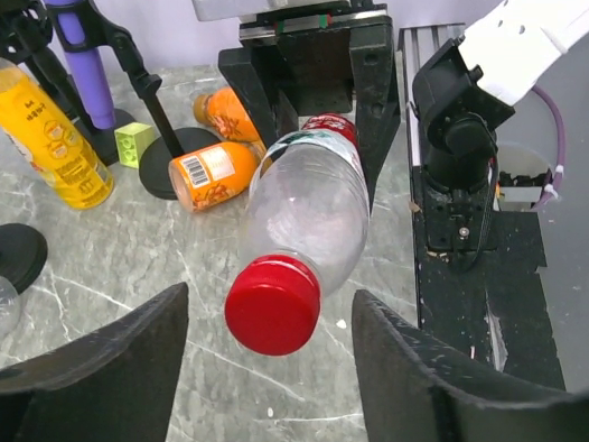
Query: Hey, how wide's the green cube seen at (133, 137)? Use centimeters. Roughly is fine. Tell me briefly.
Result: It measures about 4 centimeters.
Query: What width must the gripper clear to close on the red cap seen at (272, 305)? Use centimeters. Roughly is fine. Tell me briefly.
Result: Around 3 centimeters, I'd say.
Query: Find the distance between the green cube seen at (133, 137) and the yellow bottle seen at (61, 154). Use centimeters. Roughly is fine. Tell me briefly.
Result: roughly 10 centimeters
